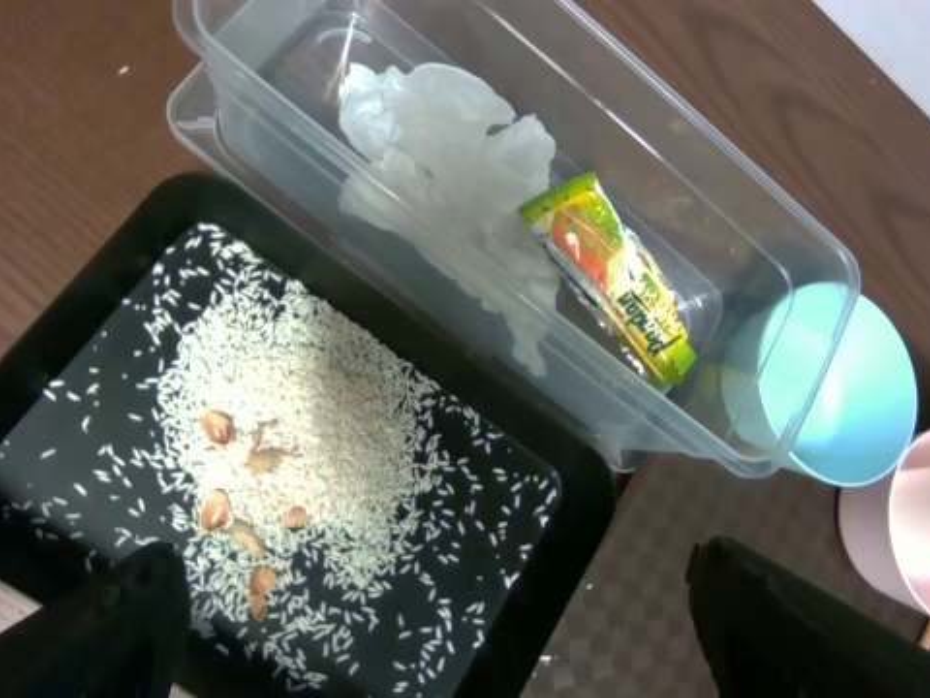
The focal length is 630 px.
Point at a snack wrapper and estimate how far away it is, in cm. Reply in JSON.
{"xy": [595, 251], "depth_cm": 35.8}
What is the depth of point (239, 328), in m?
0.316
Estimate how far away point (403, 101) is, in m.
0.329
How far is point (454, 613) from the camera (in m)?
0.326
